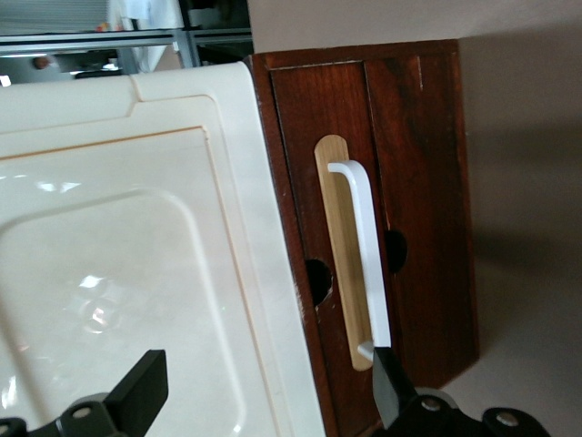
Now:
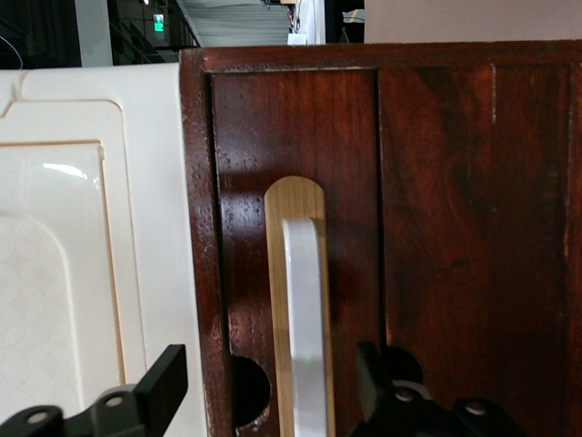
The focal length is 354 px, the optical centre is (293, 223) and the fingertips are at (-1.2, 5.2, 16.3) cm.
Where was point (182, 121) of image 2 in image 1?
[258, 106]
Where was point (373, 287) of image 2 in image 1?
[377, 197]
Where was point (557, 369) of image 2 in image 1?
[462, 224]
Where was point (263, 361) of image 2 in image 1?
[325, 258]
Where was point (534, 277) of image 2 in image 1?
[447, 175]
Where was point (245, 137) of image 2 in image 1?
[297, 113]
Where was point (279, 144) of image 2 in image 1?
[316, 115]
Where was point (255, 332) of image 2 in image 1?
[318, 241]
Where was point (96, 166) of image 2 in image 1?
[203, 145]
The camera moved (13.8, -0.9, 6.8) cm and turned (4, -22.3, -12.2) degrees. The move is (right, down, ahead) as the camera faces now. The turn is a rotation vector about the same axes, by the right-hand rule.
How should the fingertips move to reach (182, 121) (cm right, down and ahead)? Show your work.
In image 1: (258, 106)
Lens distortion: small
Without the rotation = (258, 106) rotated by (-4, 22.3, 12.2) degrees = (422, 138)
Parallax in x = 422 − 182 = 240 px
Pixels from centre = 422 − 293 = 129 px
Depth = (focal length × move right − pixels from centre × move ahead) ÷ parallax = (354 × 13.8 − 129 × 6.8) ÷ 240 = (4885.2 − 877.2) ÷ 240 = 4008 ÷ 240 = 16.7 cm
Right of the camera = (x − centre x) × depth ÷ focal length = (182 − 293) × 16.7 ÷ 354 = -5.2 cm
Down from the camera = (y − centre y) × depth ÷ focal length = (121 − 223) × 16.7 ÷ 354 = -4.8 cm
Offset = (right, down, depth) − fingertips = (-5.2, -4.8, 16.7) − (-1.2, 5.2, 16.3) = (-4.0, -10.0, 0.4) cm
Is that point where the fingertips would close? no
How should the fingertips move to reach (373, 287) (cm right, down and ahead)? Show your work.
In image 1: (377, 197)
Lens distortion: small
Without the rotation = (377, 197) rotated by (-4, 22.3, 12.2) degrees = (547, 258)
Parallax in x = 547 − 373 = 174 px
Pixels from centre = 547 − 293 = 254 px
Depth = (focal length × move right − pixels from centre × move ahead) ÷ parallax = (354 × 13.8 − 254 × 6.8) ÷ 174 = (4885.2 − 1727.2) ÷ 174 = 3158 ÷ 174 = 18.1 cm
Right of the camera = (x − centre x) × depth ÷ focal length = (373 − 293) × 18.1 ÷ 354 = 4.1 cm
Down from the camera = (y − centre y) × depth ÷ focal length = (287 − 223) × 18.1 ÷ 354 = 3.3 cm
Offset = (right, down, depth) − fingertips = (4.1, 3.3, 18.1) − (-1.2, 5.2, 16.3) = (5.3, -1.9, 1.8) cm
Is that point where the fingertips would close? no
